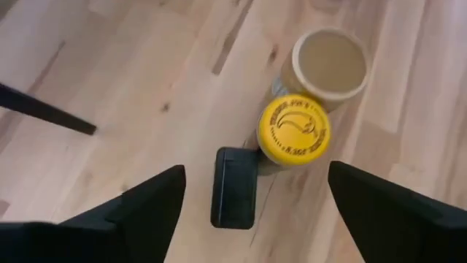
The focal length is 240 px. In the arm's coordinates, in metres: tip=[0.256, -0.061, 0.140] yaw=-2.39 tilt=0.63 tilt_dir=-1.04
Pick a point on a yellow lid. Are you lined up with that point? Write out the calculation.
Yellow lid: pixel (294, 128)
Going straight down, the gripper lands at: (236, 183)
Gap right in the picture ~ 0.034 m
Gap up in the picture ~ 0.034 m
Picture right, in the arm's axes = (cos(yaw), sin(yaw)) = (cos(-2.39), sin(-2.39)) = (-0.731, -0.683)
Picture up, in the arm's axes = (-sin(yaw), cos(yaw)) = (0.683, -0.731)
Move = gap right * picture right + gap up * picture up = 0.034 * (-0.731, -0.683) + 0.034 * (0.683, -0.731) = (-0.002, -0.048) m
New position = tip + move = (0.256, -0.061) + (-0.002, -0.048) = (0.254, -0.109) m
Distance to move = sqrt((-0.002)**2 + (-0.048)**2) = 0.048 m
Lined up (within 0.02 m)? 0.048 >= 0.02, so no
